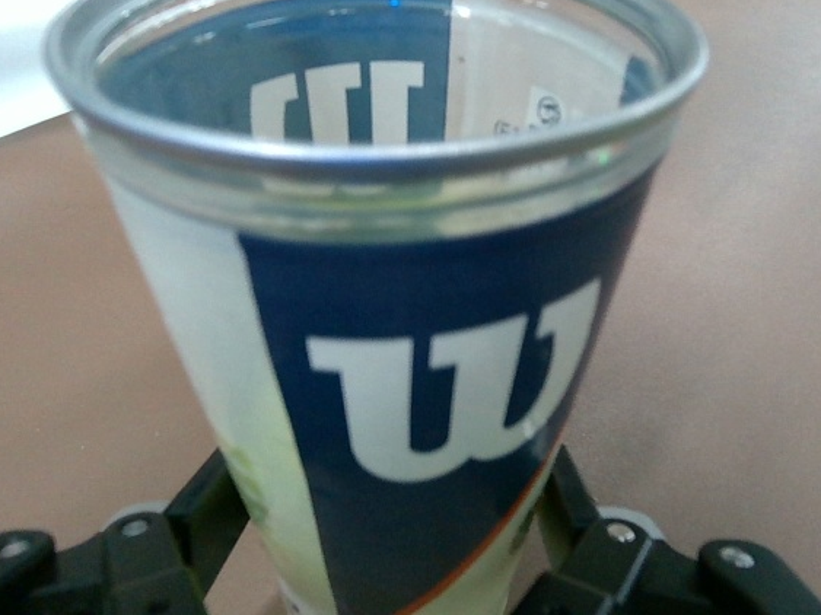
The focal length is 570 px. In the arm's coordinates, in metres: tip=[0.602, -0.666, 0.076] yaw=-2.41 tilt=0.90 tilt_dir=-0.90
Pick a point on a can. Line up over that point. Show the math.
Can: pixel (398, 280)
Going straight down, the gripper lands at: (390, 574)
Error right in the picture ≈ -0.001 m
Error up in the picture ≈ -0.022 m, ignoring height (the point only appears above the landing spot because of the viewpoint)
Picture right, in the arm's axes = (cos(yaw), sin(yaw)) = (cos(-2.41), sin(-2.41)) = (-0.744, -0.668)
Picture up, in the arm's axes = (-sin(yaw), cos(yaw)) = (0.668, -0.744)
Move = error right · picture right + error up · picture up = -0.001 · (-0.744, -0.668) + (-0.022) · (0.668, -0.744) = (-0.014, 0.017) m
Goal = tip + move = (0.602, -0.666) + (-0.014, 0.017) = (0.588, -0.649) m
Length of the move = √((-0.014)² + 0.017²) = 0.022 m
Already lined up (within 0.02 m)? 0.022 ≥ 0.02, so no
